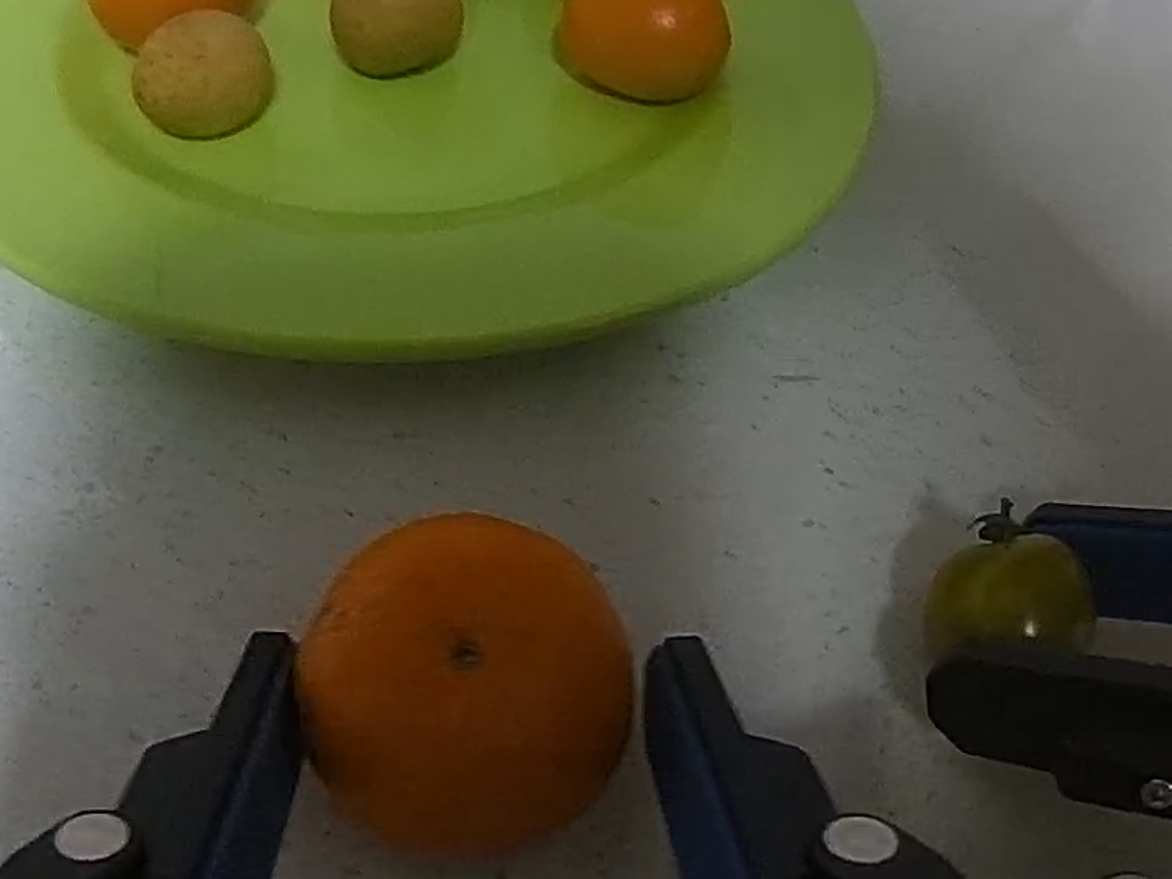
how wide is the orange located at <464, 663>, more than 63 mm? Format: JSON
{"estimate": false}
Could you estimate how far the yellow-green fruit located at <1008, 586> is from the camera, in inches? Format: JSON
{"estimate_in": 4.7}
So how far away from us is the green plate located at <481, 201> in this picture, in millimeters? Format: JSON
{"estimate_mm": 175}
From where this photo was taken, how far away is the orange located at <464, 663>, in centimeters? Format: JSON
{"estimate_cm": 9.7}
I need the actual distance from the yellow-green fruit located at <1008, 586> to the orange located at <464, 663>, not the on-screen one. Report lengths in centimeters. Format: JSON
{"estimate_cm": 7.9}
